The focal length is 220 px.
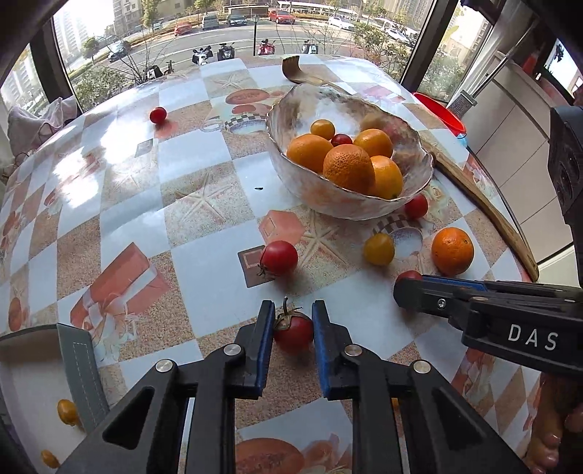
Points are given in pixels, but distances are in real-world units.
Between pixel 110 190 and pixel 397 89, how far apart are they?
1.403 feet

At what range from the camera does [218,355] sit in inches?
2.91

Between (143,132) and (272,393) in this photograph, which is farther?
(143,132)

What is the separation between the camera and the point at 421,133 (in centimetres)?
23.5

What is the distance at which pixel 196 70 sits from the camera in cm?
23.5

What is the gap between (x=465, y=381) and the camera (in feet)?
0.401

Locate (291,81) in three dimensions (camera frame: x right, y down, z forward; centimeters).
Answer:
(-0.3, -23.2, 24.8)

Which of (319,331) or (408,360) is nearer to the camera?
(319,331)

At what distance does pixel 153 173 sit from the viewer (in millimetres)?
166

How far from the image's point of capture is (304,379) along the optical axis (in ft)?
0.393

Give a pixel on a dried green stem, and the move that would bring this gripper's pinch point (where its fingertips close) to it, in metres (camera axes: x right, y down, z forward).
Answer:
(285, 318), offset (-0.004, 0.001, -0.018)

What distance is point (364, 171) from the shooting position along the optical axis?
11.5 cm

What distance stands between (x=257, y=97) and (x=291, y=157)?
0.472 ft

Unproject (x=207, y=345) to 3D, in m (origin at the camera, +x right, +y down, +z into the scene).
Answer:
(-0.053, 0.058, 0.122)

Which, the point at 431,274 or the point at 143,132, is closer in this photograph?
the point at 431,274

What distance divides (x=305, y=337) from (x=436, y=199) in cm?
18.7

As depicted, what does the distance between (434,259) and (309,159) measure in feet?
0.408

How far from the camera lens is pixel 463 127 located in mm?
774
